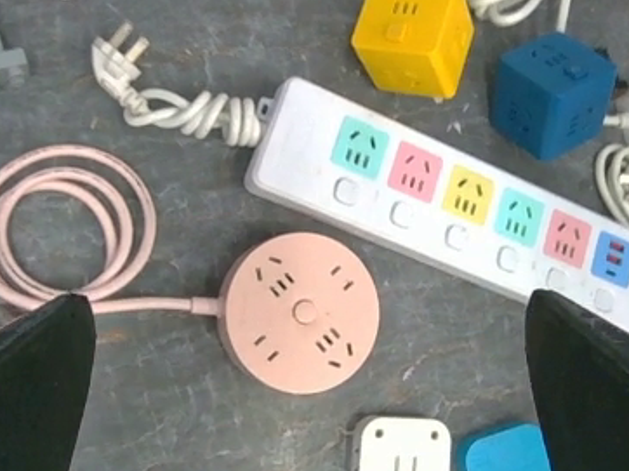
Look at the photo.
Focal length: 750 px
**Question:** Would the blue cube socket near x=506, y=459 be in the half of this photo touching the neighbouring image if the neighbour went on the left?
**Answer:** no

**Question:** The arm must reach the pastel multi-socket strip, starting from the blue cube plug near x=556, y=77; which direction across the image is that, right or left?
**Answer:** left

**Question:** If you rotated this photo by 180 degrees, would the blue cube socket be the lower of the two, compared with the blue cube plug?
**Answer:** no

**Question:** Sweeping your eyes across the image from right to left, which do you reach first, the blue cube plug or the pastel multi-socket strip?
**Answer:** the blue cube plug

